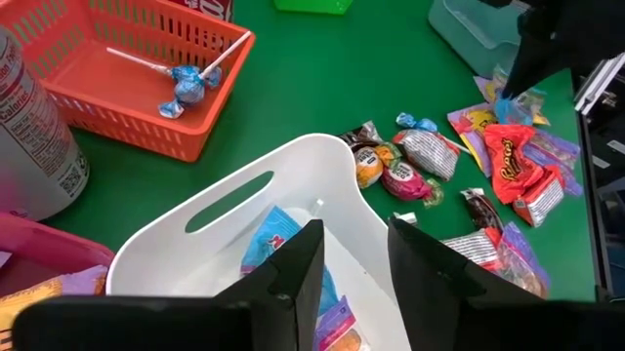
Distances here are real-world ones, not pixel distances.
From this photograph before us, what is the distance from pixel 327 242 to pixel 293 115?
12.5cm

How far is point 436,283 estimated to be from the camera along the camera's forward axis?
67 millimetres

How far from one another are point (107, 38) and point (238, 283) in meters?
0.296

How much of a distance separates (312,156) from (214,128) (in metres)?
0.110

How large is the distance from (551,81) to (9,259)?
0.621 metres

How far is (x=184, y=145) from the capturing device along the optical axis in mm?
209

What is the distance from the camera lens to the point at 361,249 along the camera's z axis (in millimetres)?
220

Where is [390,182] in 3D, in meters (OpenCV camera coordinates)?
(0.062, 0.003, 0.264)

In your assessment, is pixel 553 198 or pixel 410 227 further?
pixel 553 198

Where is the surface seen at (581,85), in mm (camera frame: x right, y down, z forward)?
(393, -138, 461)

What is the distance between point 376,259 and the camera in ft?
0.710

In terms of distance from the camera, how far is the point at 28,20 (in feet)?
0.710

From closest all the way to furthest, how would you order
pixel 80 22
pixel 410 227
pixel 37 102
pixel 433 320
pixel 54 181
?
pixel 433 320 → pixel 410 227 → pixel 37 102 → pixel 54 181 → pixel 80 22

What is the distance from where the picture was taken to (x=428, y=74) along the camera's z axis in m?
0.384

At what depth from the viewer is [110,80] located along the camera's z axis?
0.254 meters

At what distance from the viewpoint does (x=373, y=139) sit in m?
0.288

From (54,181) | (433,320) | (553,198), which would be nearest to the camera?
(433,320)

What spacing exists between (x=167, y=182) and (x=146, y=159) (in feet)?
0.082

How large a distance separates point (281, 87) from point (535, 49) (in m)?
0.237

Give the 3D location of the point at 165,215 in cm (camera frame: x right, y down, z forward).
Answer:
(-6.4, 1.6, 13.5)

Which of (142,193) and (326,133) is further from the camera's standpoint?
(326,133)

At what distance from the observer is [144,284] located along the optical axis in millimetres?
143

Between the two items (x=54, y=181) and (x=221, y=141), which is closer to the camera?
(x=54, y=181)
